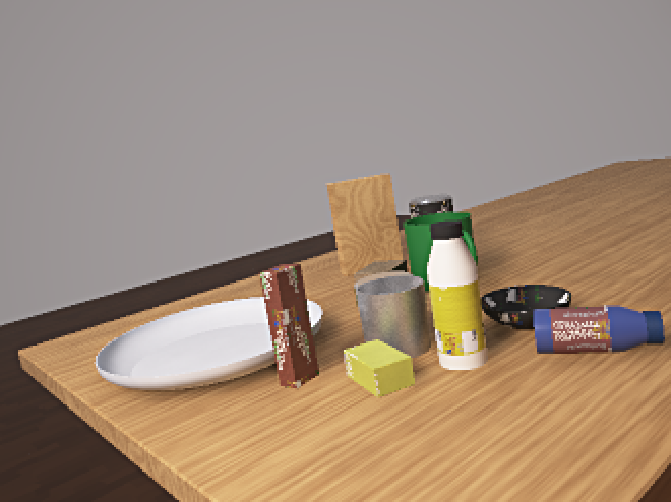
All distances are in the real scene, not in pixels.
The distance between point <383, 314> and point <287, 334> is 10.0 cm.
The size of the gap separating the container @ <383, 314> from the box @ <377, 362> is 0.8 cm.
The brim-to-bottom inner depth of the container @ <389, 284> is 6.4 cm.
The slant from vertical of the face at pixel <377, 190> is 0°.
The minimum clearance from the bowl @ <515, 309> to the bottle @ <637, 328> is 1.1 cm.
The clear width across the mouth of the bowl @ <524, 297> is 9.4 cm.
